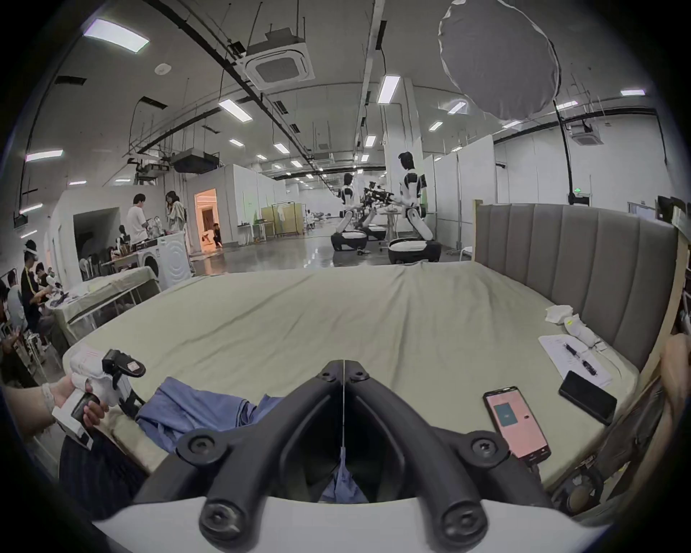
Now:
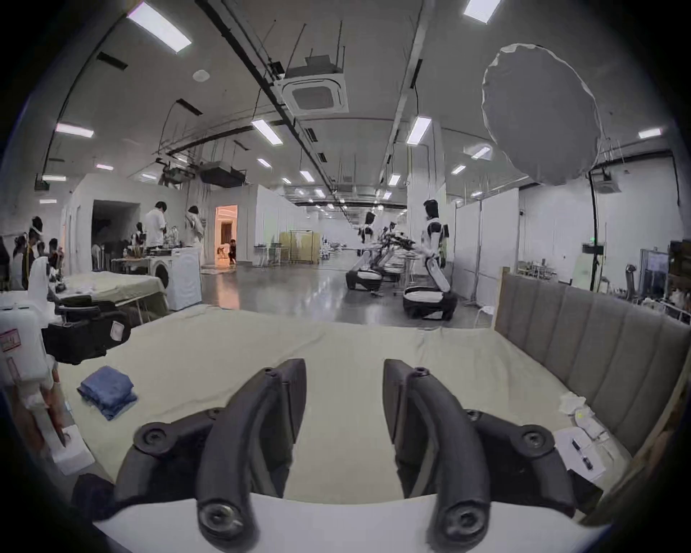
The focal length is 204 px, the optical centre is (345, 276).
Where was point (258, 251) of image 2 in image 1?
[242, 229]
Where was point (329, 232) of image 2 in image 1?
[312, 203]
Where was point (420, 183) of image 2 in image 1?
[396, 141]
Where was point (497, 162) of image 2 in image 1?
[474, 116]
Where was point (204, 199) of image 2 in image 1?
[181, 189]
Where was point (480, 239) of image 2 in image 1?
[460, 190]
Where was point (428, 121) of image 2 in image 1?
[397, 79]
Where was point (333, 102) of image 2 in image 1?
[298, 71]
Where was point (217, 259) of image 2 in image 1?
[203, 245]
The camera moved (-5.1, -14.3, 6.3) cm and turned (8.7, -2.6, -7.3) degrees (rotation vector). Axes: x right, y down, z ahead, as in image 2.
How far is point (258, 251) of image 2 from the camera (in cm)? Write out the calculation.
Match in image 1: (242, 229)
Lens distortion: too large to triangulate
Estimated depth ≈ 698.7 cm
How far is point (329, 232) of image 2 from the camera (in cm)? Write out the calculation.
Match in image 1: (312, 203)
Lens distortion: small
With the camera's turn undone = (312, 203) rotated by (-8.7, 2.6, 7.3) degrees = (330, 234)
Shift in y = 234 - 232 = 2 px, too small to triangulate
Estimated depth ≈ 801.5 cm
